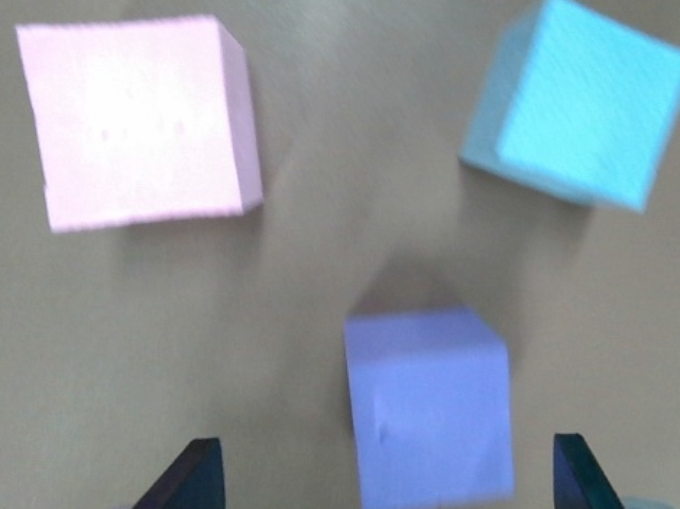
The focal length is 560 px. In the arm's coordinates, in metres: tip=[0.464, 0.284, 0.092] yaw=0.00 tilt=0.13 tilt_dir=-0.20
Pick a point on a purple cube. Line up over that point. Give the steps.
Purple cube: at (430, 411)
Where the gripper would land: (380, 389)
Offset right in the image: about 0.018 m
Offset up in the image: about -0.010 m
Image right, in the arm's axes = (cos(yaw), sin(yaw)) = (cos(0.00), sin(0.00)) = (1.000, 0.000)
Image up, in the arm's axes = (-sin(yaw), cos(yaw)) = (0.000, 1.000)
Move = offset right * image right + offset up * image up = 0.018 * (1.000, 0.000) + (-0.010) * (0.000, 1.000) = (0.018, -0.010) m
New position = tip + move = (0.464, 0.284) + (0.018, -0.010) = (0.482, 0.274) m
Length of the move = sqrt(0.018^2 + (-0.010)^2) = 0.021 m
Lined up already (within 0.02 m)? 0.021 >= 0.02, so no
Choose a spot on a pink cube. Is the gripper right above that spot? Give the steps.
Pink cube: at (139, 120)
Where the gripper would land: (380, 389)
Offset right in the image: about -0.075 m
Offset up in the image: about 0.097 m
Image right, in the arm's axes = (cos(yaw), sin(yaw)) = (cos(0.00), sin(0.00)) = (1.000, 0.000)
Image up, in the arm's axes = (-sin(yaw), cos(yaw)) = (0.000, 1.000)
Move = offset right * image right + offset up * image up = -0.075 * (1.000, 0.000) + 0.097 * (0.000, 1.000) = (-0.075, 0.097) m
New position = tip + move = (0.464, 0.284) + (-0.075, 0.097) = (0.389, 0.381) m
Length of the move = sqrt((-0.075)^2 + 0.097^2) = 0.123 m
Lined up (within 0.02 m)? 0.123 >= 0.02, so no
